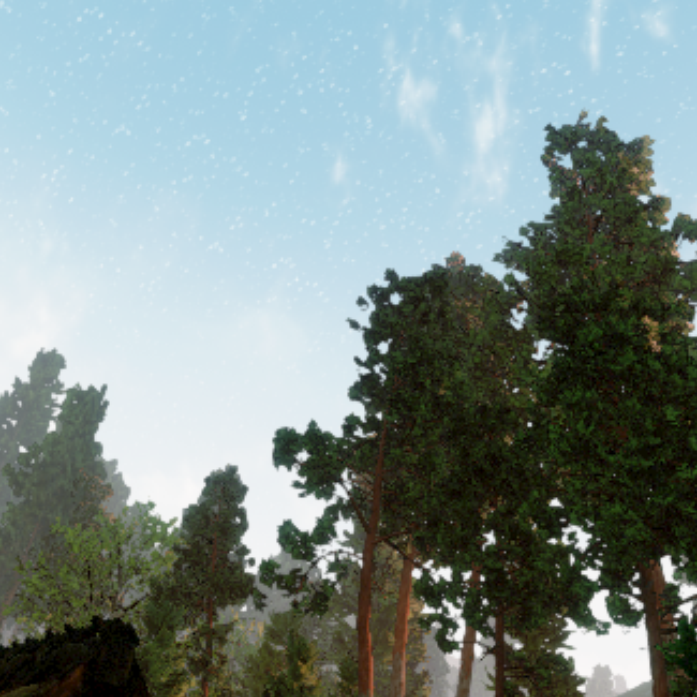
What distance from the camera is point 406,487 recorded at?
45.0m

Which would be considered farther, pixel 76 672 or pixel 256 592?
pixel 256 592

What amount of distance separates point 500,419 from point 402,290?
1476 cm

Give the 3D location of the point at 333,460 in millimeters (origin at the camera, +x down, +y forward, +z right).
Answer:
(7010, 44165, -1296)

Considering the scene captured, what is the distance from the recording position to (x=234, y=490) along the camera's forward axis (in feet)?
193

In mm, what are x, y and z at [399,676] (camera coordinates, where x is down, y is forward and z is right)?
(27174, 59655, 3697)

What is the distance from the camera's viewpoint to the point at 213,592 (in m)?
52.1

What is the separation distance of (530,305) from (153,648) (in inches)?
1440

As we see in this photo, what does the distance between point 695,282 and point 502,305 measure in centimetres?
1380

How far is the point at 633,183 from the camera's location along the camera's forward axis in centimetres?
6493

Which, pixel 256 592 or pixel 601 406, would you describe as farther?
pixel 256 592

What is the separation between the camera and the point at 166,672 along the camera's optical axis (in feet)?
176

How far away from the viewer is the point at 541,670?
3533 centimetres

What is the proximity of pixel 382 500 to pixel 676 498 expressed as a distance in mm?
18930

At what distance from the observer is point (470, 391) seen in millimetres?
45241

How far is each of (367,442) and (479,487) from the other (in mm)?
11352

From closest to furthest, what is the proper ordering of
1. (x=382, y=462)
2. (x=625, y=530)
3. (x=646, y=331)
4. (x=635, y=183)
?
(x=625, y=530) < (x=646, y=331) < (x=382, y=462) < (x=635, y=183)

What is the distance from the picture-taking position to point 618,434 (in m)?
39.1

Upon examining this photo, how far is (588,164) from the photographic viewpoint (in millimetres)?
63114

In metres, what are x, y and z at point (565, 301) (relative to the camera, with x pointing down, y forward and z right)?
(-2.49, 37.08, 10.68)

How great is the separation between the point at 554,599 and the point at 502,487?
5540 mm

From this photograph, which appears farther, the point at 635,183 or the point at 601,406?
the point at 635,183

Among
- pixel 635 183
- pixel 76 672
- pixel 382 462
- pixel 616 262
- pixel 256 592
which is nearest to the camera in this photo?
pixel 76 672
